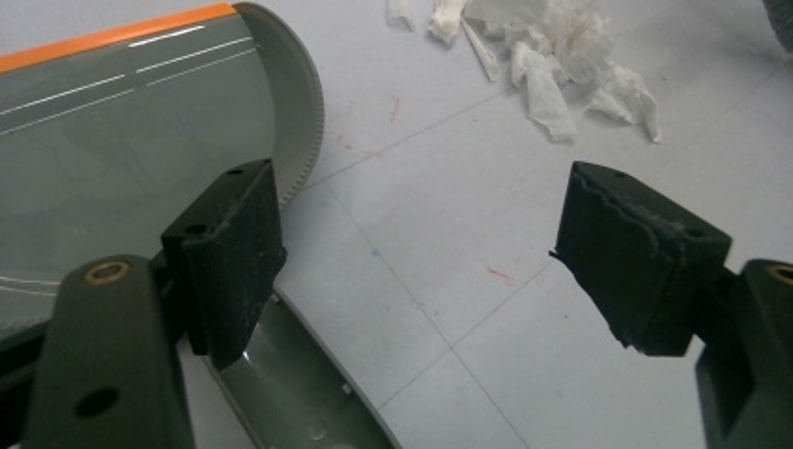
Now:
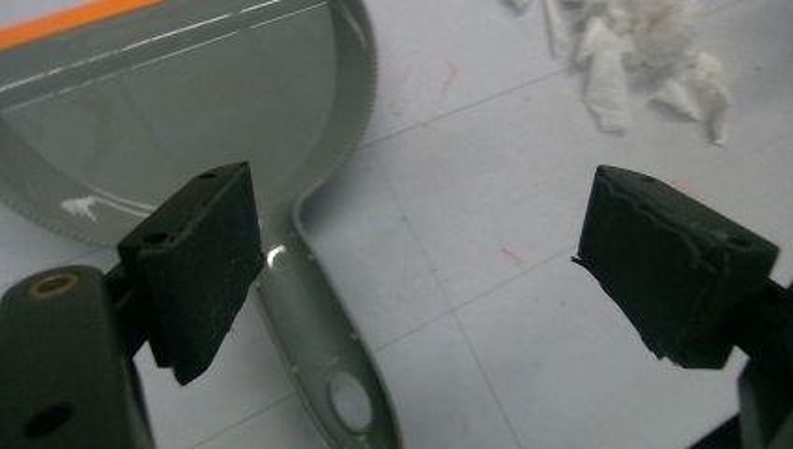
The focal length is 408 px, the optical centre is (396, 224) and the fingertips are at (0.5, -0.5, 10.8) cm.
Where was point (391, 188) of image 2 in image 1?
[355, 221]
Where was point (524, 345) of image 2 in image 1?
[540, 372]
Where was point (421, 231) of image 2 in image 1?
[397, 263]
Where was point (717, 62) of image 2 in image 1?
[632, 72]
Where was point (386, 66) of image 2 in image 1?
[328, 103]
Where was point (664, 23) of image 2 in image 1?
[581, 41]
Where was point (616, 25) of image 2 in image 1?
[540, 46]
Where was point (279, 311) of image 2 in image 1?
[244, 385]
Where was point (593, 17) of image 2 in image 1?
[518, 42]
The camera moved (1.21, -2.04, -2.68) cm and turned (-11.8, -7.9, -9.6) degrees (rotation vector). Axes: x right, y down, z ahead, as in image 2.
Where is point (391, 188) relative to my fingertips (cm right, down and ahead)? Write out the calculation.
In image 1: (355, 221)
Lens distortion: small
Without the rotation = (355, 221) rotated by (11.8, 7.9, 9.6) degrees = (419, 134)
Parallax in y = 134 - 188 = -54 px
Pixels from centre = 134 - 224 = -90 px
Depth = (focal length × move down - pixels from centre × move ahead) / parallax = (408 × (-2.04) - (-90) × (-2.68)) / (-54) = (-832.32 - 241.2) / (-54) = -1073.52 / (-54) = 19.9 cm
Right of the camera = (x - centre x) × depth / focal length = (391 - 396) × 19.9 / 408 = -0.2 cm
Down from the camera = (y - centre y) × depth / focal length = (188 - 224) × 19.9 / 408 = -1.8 cm
From the fingertips = (right, down, depth) - fingertips = (-0.2, -1.8, 19.9) - (0.5, -0.5, 10.8) = (-0.7, -1.3, 9.1) cm
Would the fingertips close on that exact spot? no
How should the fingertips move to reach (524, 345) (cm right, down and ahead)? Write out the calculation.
In image 1: (540, 372)
Lens distortion: small
Without the rotation = (540, 372) rotated by (11.8, 7.9, 9.6) degrees = (576, 314)
Parallax in x = 576 - 524 = 52 px
Pixels from centre = 576 - 396 = 180 px
Depth = (focal length × move right - pixels from centre × move ahead) / parallax = (408 × 1.21 - 180 × (-2.68)) / 52 = (493.68 - (-482.4)) / 52 = 976.08 / 52 = 18.8 cm
Right of the camera = (x - centre x) × depth / focal length = (524 - 396) × 18.8 / 408 = 5.9 cm
Down from the camera = (y - centre y) × depth / focal length = (345 - 224) × 18.8 / 408 = 5.6 cm
From the fingertips = (right, down, depth) - fingertips = (5.9, 5.6, 18.8) - (0.5, -0.5, 10.8) = (5.4, 6.1, 8.0) cm
Would the fingertips close on that exact spot? no
